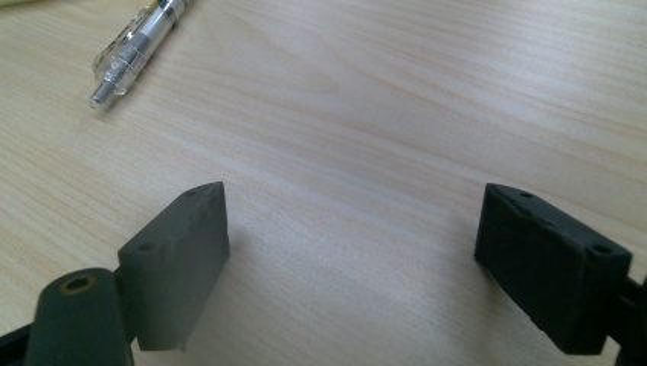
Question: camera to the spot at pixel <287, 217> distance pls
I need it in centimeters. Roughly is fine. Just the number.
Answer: 11

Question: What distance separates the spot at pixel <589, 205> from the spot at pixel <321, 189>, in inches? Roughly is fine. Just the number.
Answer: 4

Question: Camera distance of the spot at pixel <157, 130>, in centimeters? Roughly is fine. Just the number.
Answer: 13

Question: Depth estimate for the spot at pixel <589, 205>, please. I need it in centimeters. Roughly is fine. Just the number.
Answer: 11

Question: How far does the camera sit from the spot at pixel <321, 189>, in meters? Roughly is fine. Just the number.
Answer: 0.11

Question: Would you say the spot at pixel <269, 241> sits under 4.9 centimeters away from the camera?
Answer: No

